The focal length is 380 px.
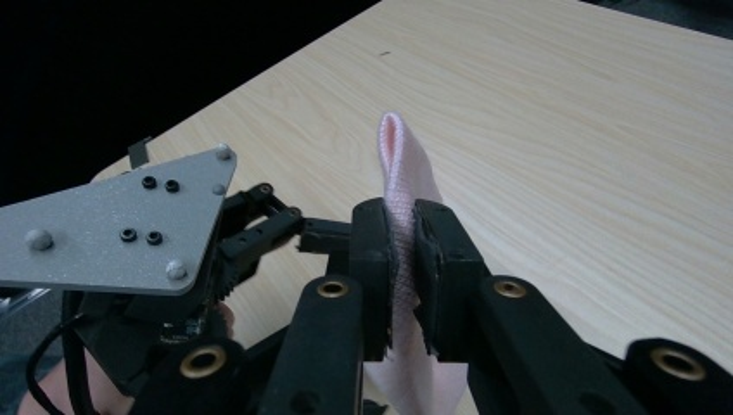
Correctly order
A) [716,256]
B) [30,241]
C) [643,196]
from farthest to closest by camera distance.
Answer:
[643,196]
[716,256]
[30,241]

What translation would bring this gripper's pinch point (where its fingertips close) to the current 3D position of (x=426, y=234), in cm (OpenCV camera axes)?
(0.5, 0.0, -2.6)

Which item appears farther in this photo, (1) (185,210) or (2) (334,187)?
(2) (334,187)

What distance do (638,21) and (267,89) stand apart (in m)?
0.440

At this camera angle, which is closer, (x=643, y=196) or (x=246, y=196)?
(x=246, y=196)

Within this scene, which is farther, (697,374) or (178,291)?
(178,291)

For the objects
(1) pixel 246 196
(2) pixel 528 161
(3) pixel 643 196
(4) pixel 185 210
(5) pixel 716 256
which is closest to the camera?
(4) pixel 185 210

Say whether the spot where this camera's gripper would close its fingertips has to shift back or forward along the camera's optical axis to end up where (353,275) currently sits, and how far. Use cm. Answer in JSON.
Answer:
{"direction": "back", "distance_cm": 3.7}

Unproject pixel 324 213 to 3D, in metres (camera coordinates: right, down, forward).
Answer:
(-0.038, 0.006, 0.344)

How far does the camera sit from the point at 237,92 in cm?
49.0

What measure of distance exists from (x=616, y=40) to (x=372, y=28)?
29.3 cm

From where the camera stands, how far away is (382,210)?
0.095 metres

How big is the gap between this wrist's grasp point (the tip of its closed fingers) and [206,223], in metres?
0.072

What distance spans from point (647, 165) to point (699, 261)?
89mm

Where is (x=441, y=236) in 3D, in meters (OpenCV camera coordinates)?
(0.017, 0.006, 0.082)

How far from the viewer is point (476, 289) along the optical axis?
0.235 feet

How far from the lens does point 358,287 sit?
7.0 cm

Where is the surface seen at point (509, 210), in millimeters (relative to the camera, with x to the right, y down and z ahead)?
(117, 2, 307)

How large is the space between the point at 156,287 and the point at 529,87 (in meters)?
0.388

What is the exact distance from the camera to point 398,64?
0.456m

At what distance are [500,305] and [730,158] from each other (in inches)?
14.13

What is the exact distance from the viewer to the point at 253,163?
40.3cm

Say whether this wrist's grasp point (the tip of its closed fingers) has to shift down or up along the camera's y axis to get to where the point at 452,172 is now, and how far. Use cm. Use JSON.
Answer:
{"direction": "up", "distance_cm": 3.9}

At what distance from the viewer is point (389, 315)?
8.1 centimetres

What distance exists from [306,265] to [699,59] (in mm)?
425

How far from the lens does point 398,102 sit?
0.414m

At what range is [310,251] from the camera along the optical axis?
0.689ft
